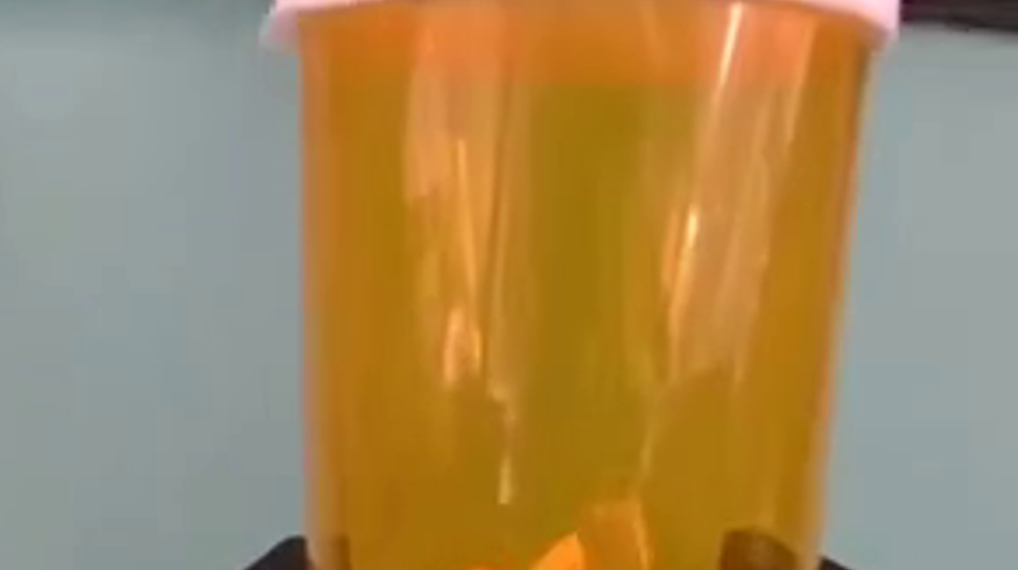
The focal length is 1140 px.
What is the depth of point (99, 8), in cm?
50.4
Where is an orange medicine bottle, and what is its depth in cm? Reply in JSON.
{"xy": [568, 414], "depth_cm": 7.6}
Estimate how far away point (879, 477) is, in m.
0.321
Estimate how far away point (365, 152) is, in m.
0.077
